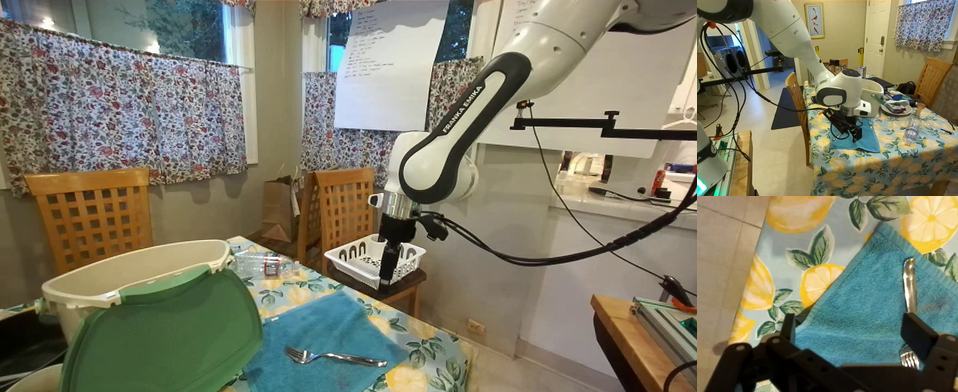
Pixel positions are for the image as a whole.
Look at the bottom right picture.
From the viewpoint of this photo, the blue towel at pixel (854, 305) is 27.7 cm away.
From the viewpoint of this photo, the surface at (793, 360) is 9.0 cm away.
From the viewpoint of this photo, the fork at pixel (909, 285) is 27.6 cm away.
From the viewpoint of this photo, the surface at (815, 351) is 29.5 cm away.
From the viewpoint of this photo, the surface at (888, 275) is 26.7 cm away.
From the viewpoint of this photo, the surface at (755, 258) is 23.1 cm away.
